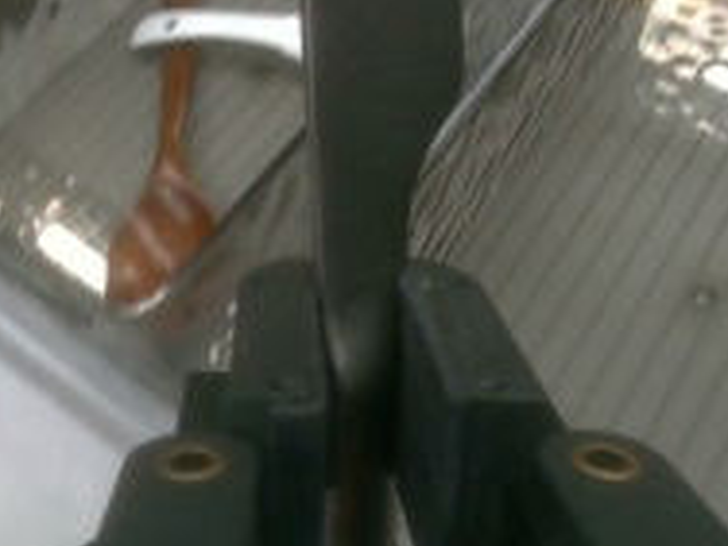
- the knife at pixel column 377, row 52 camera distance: 80 mm
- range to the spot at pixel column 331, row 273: 84 mm
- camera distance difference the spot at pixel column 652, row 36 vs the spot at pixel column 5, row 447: 74 mm
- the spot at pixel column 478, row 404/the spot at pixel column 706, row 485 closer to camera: the spot at pixel column 478, row 404
